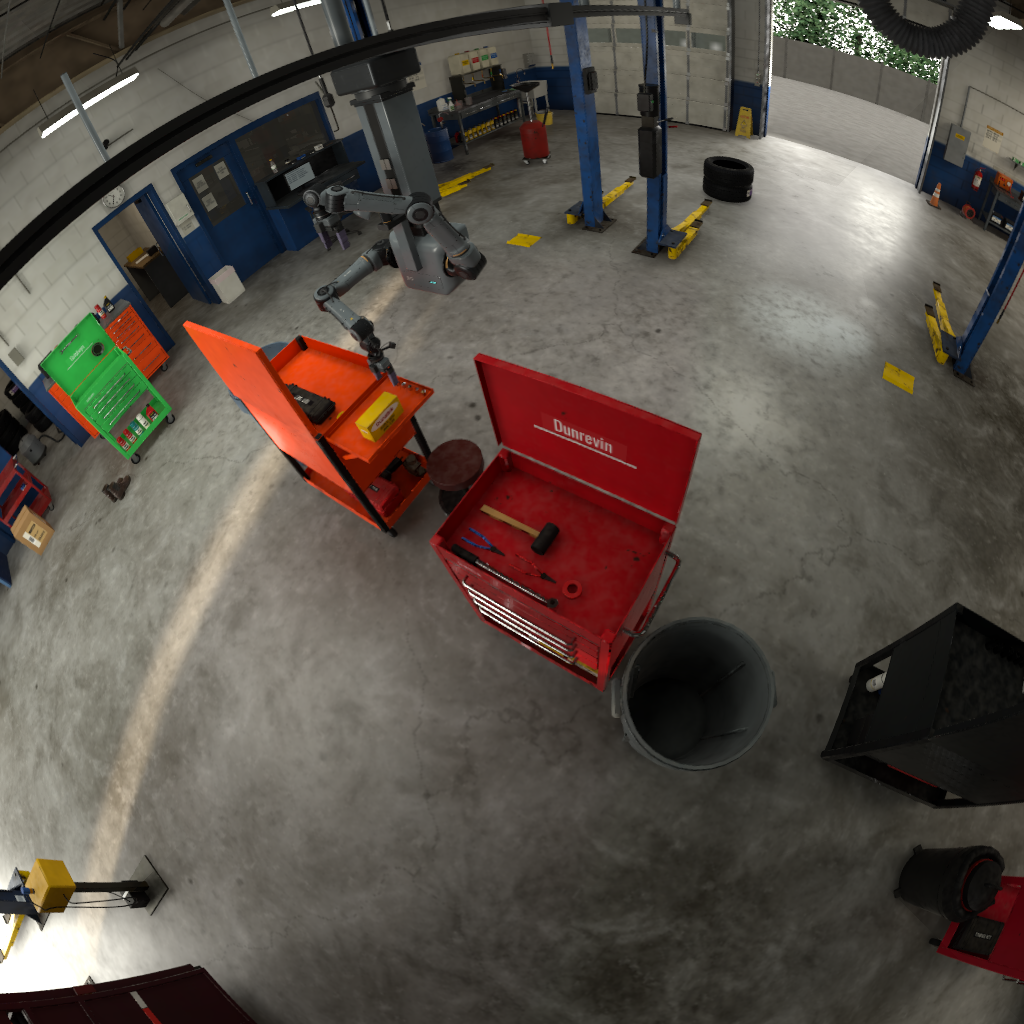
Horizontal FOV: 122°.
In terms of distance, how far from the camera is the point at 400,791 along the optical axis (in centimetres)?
212.3

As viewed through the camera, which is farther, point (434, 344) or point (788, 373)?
point (434, 344)

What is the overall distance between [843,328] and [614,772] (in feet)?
13.080

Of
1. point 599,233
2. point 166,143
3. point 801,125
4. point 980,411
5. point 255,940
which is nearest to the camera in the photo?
point 166,143

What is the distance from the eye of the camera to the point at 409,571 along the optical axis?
2780mm

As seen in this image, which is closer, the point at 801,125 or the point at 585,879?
the point at 585,879

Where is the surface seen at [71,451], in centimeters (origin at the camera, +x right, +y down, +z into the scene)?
(-576.4, -79.2, 439.7)

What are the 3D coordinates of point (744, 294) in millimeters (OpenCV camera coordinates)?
(2101, -1966, 3697)

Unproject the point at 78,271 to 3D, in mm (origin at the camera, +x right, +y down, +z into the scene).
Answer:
(-4980, -2763, 3422)

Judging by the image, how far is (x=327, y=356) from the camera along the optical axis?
2520mm

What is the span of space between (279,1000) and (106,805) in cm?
186.4

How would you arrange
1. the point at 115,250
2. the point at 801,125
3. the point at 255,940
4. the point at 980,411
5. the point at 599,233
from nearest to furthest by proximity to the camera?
the point at 255,940, the point at 980,411, the point at 599,233, the point at 115,250, the point at 801,125

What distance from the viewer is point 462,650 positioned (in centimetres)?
248.4

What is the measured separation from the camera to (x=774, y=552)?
247.3 cm

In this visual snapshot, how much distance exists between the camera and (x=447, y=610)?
2617 millimetres

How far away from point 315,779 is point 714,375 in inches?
145.40

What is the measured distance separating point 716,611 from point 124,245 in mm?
10196

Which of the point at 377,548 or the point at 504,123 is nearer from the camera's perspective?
the point at 377,548

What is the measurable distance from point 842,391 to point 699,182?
417.3 centimetres

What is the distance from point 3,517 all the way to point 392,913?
5.834m

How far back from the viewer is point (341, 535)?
299.0 centimetres

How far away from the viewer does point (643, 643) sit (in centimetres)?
156.1

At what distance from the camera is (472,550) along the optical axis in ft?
5.686
